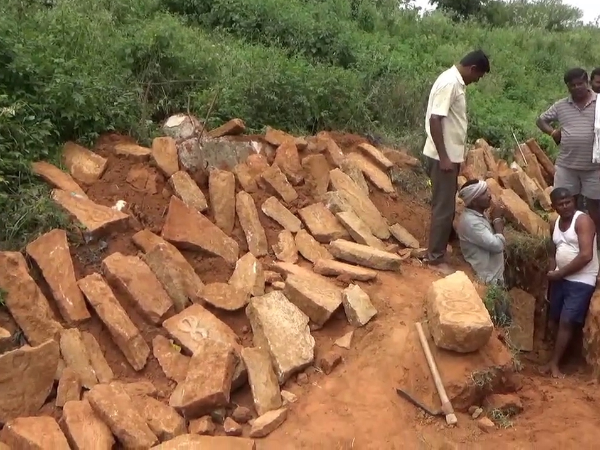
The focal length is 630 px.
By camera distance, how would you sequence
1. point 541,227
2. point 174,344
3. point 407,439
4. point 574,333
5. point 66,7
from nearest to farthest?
point 407,439 < point 174,344 < point 574,333 < point 541,227 < point 66,7

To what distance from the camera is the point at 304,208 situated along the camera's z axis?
17.9 feet

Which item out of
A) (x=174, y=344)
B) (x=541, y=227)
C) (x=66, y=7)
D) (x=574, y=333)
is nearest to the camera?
(x=174, y=344)

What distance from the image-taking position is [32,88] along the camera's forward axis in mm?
5233

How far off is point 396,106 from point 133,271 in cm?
446

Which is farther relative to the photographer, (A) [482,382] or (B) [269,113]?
(B) [269,113]

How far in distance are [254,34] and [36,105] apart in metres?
4.56

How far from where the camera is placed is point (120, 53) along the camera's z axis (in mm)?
6280

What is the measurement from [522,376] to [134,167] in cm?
341

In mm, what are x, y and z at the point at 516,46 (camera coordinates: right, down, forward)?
(5006, -4133, 14377)

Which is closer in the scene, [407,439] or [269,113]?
[407,439]

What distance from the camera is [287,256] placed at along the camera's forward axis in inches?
194

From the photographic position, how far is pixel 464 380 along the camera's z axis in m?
3.88

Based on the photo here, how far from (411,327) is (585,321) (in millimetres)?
1697

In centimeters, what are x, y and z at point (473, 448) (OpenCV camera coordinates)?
(98, 126, 353)

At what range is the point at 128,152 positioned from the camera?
5.34m

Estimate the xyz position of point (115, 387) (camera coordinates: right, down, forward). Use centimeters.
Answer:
(-105, 93, 371)

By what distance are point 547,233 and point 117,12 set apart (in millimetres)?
6063

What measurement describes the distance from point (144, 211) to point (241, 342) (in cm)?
145

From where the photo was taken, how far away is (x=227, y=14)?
935 centimetres

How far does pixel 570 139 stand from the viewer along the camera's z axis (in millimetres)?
5337

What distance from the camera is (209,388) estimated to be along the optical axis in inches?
143

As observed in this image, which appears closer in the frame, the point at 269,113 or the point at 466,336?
the point at 466,336
